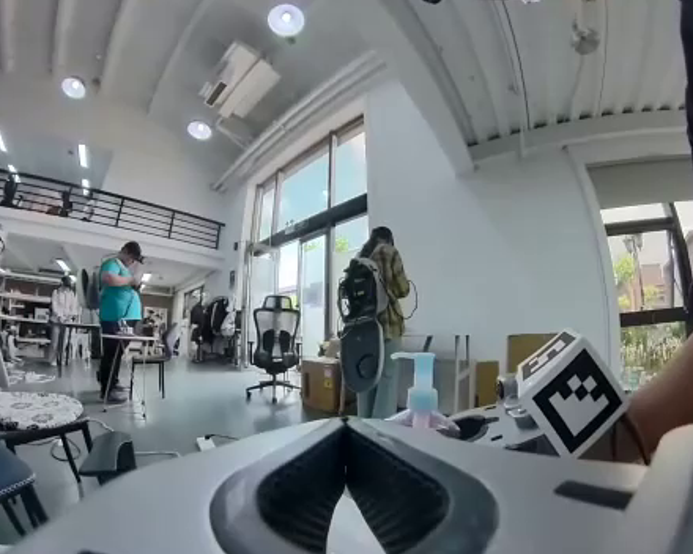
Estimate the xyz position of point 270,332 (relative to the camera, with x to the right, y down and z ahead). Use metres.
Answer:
(-0.805, 0.582, 2.377)

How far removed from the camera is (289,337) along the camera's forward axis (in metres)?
2.460

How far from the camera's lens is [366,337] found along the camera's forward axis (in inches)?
54.97

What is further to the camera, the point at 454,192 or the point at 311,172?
the point at 311,172

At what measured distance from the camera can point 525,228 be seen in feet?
6.001

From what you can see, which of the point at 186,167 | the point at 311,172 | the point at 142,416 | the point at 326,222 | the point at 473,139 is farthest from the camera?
the point at 186,167

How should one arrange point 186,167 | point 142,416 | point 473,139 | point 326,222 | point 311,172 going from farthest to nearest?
point 186,167, point 311,172, point 326,222, point 473,139, point 142,416

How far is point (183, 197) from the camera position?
4976 millimetres

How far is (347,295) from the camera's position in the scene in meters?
1.550

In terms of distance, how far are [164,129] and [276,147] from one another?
120.59 inches

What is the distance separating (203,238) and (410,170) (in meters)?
5.028

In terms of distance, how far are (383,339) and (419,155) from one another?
2.252 metres

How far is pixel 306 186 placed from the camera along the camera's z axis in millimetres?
4357

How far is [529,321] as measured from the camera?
169.6cm

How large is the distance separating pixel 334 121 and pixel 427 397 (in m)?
4.742

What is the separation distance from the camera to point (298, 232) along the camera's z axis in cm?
407.7

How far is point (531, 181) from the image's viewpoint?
6.010 feet

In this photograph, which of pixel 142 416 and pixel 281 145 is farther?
pixel 281 145

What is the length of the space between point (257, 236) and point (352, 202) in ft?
8.809

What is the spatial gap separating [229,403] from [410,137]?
3.595 meters

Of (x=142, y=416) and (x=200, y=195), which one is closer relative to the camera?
(x=142, y=416)

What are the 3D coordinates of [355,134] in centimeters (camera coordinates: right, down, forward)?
(15.7, -245.2, 381.6)

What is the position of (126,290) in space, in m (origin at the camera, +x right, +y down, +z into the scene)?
(-2.074, 0.077, 1.755)
